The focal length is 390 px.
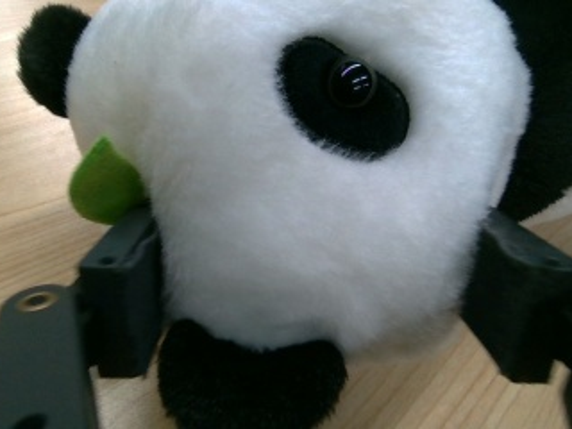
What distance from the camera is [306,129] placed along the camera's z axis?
0.075 metres

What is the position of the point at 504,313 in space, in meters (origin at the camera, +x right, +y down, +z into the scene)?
(0.040, 0.018, 0.072)

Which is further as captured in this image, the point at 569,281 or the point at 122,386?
the point at 122,386

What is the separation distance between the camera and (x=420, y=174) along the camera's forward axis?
0.078m

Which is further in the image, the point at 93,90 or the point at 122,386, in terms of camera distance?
the point at 122,386

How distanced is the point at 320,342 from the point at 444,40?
69mm

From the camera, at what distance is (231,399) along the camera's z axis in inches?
2.86

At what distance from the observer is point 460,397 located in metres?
0.133

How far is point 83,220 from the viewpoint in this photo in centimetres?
14.7

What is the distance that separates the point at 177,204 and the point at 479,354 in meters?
0.128

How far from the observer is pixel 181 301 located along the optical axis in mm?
77

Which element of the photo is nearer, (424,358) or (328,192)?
(328,192)

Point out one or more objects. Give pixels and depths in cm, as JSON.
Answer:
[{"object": "round black ear", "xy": [50, 47], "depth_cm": 10.8}, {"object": "shiny black eye", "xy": [353, 81], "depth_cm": 7.5}, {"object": "small green leaf", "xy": [102, 185], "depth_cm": 8.5}]

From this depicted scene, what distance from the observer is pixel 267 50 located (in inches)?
2.87

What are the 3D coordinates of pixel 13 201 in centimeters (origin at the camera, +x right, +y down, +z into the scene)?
(-10.7, -0.5, 14.6)

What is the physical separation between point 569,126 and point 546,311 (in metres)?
0.060

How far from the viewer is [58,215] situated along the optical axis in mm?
146
